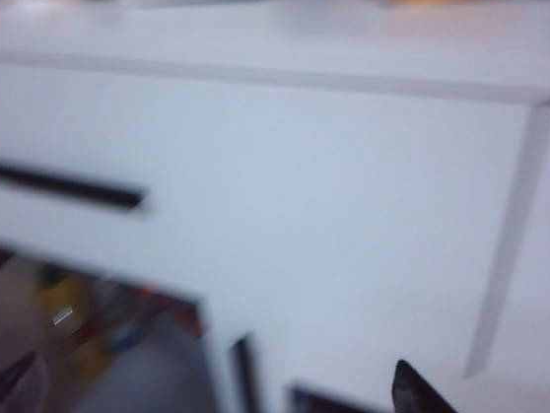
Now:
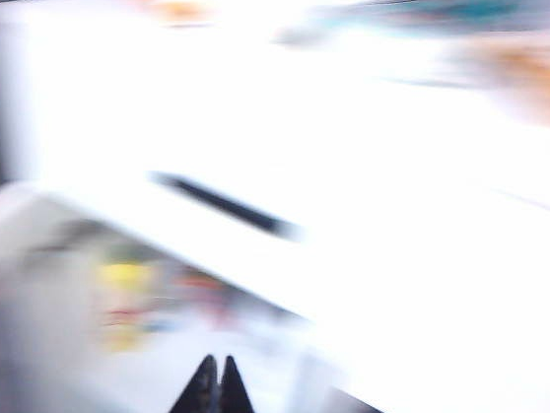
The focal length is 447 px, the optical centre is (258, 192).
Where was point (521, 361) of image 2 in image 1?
[398, 293]
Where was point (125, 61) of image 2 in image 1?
out of view
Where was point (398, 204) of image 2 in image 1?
[206, 136]
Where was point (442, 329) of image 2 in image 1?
[307, 277]
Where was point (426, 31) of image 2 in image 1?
out of view
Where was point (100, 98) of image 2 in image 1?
out of view
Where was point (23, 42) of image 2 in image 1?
out of view
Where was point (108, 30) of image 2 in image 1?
out of view
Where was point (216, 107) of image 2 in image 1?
out of view
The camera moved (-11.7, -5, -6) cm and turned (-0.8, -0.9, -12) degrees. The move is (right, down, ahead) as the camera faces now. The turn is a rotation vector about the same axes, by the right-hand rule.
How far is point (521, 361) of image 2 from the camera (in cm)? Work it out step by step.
In image 1: (398, 293)
Lens distortion: small
With the camera's turn undone = (398, 293) rotated by (0.8, 0.9, 12) degrees = (382, 315)
Disparity in x = 382 − 521 = -139 px
Pixels from centre = 382 − 258 = 124 px
Depth = (focal length × move right − pixels from centre × move ahead) / disparity = (447 × (-11.7) − 124 × (-6)) / (-139) = (-5229.9 − (-744)) / (-139) = -4485.9 / (-139) = 32.3 cm
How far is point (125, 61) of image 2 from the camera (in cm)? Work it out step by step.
In image 1: out of view, so can't triangulate
Estimated depth ≈ 39.5 cm
